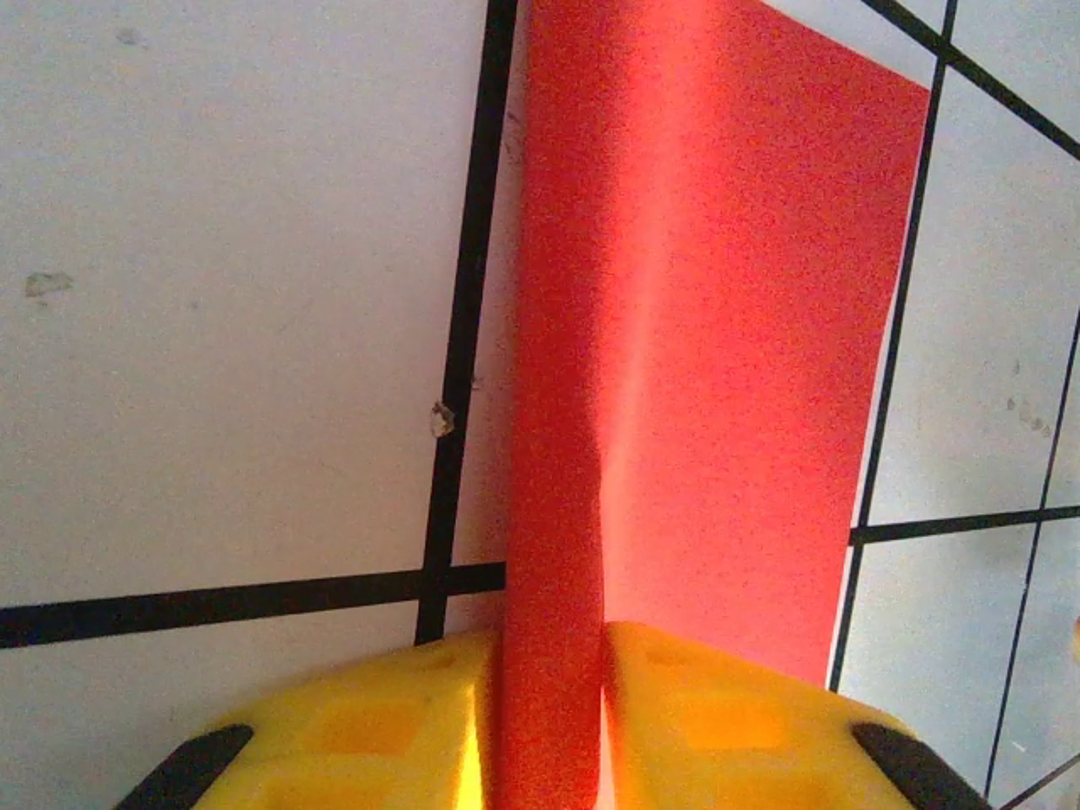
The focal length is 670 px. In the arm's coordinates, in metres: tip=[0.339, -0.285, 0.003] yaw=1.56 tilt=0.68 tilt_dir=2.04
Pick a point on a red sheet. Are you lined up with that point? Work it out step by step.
Red sheet: at (721, 159)
Spot straight below the gripper: (547, 652)
Gap right in the image ≈ 0.032 m
Gap up in the image ≈ 0.069 m
Image right, in the arm's axes = (cos(yaw), sin(yaw)) = (cos(1.56), sin(1.56)) = (0.011, 1.000)
Image up, in the arm's axes = (-sin(yaw), cos(yaw)) = (-1.000, 0.011)
Move = gap right · image right + gap up · image up = 0.032 · (0.011, 1.000) + 0.069 · (-1.000, 0.011) = (-0.069, 0.033) m
Goal = tip + move = (0.339, -0.285) + (-0.069, 0.033) = (0.270, -0.252) m
Distance to move = √((-0.069)² + 0.033²) = 0.076 m
Lined up (within 0.02 m)? 0.076 ≥ 0.02, so no
